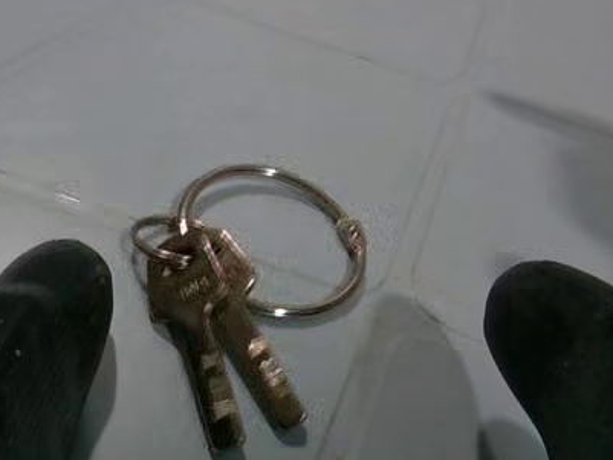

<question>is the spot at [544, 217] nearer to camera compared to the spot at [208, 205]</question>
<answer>No</answer>
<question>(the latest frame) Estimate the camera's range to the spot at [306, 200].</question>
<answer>~151 mm</answer>
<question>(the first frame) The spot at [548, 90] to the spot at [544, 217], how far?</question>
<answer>~84 mm</answer>
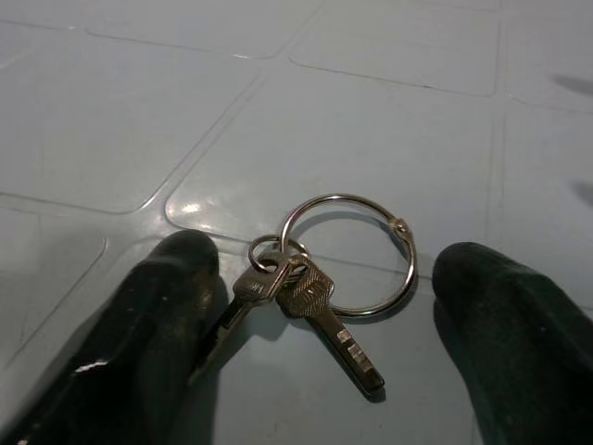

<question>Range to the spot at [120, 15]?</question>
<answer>~217 mm</answer>
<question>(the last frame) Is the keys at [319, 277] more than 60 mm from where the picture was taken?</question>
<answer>Yes</answer>
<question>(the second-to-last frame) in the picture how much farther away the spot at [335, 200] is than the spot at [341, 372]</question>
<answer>~37 mm</answer>
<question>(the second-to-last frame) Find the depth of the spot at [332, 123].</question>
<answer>~180 mm</answer>
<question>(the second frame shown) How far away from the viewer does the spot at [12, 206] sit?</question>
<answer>~121 mm</answer>
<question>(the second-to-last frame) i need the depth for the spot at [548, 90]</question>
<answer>~238 mm</answer>
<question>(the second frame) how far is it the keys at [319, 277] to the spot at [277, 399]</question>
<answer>~33 mm</answer>
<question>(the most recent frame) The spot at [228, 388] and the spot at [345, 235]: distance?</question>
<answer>~57 mm</answer>
